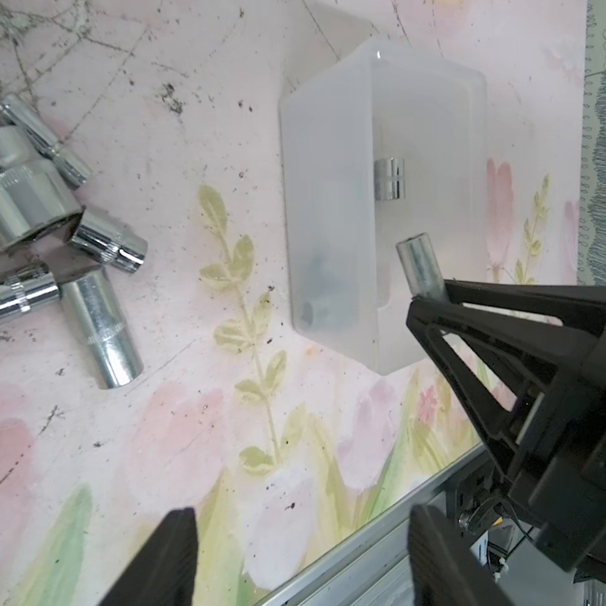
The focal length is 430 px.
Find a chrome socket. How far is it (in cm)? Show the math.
Position in the image: (90, 302)
Opposite edges: (76, 274), (126, 384)
Apparent size = sqrt((126 - 76)^2 + (384 - 274)^2) = 121 px
Physical size: about 4.6 cm
Distance from the camera = focal length * physical size / apparent size = 430 * 4.6 / 121 = 16.3 cm
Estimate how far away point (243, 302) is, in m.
0.24
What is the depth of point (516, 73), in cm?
43.2
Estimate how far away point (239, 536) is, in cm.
24.7
